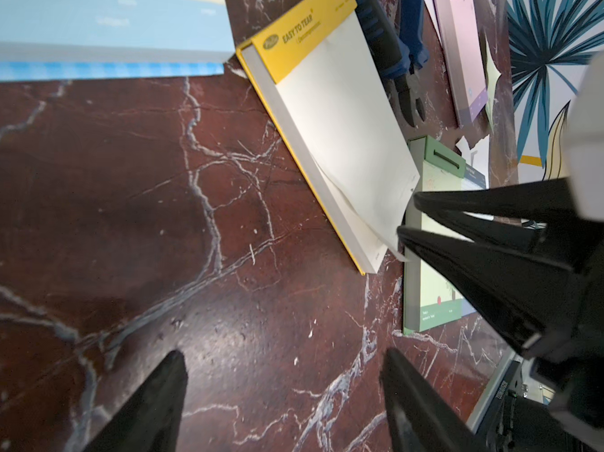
To be level with the yellow header @ (285, 43), the gripper must still advance 4 inches.
The TCP, moving up or down in the tool frame to center on the yellow header @ (285, 43), needs to go 3 inches up.
